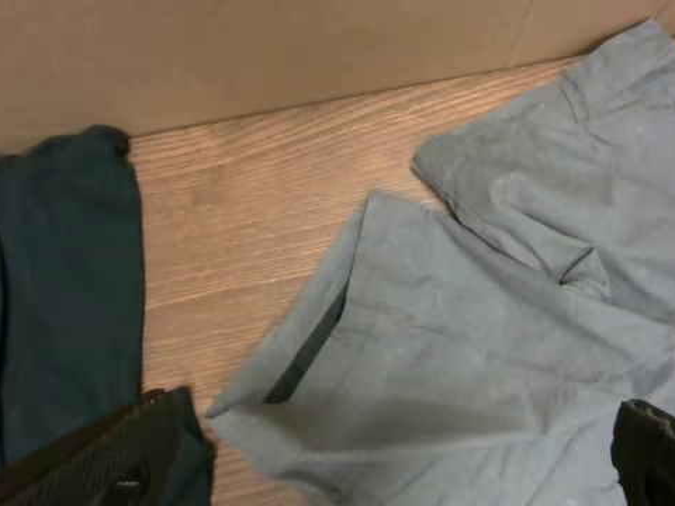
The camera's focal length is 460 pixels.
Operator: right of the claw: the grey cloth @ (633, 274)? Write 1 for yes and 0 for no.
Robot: 1
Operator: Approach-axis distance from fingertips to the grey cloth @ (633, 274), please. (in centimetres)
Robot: about 27.1cm
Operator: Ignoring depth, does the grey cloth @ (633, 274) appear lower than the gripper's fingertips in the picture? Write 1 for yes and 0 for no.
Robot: 0
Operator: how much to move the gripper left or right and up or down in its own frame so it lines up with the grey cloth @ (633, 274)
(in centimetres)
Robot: 20.0cm to the right and 11.4cm down
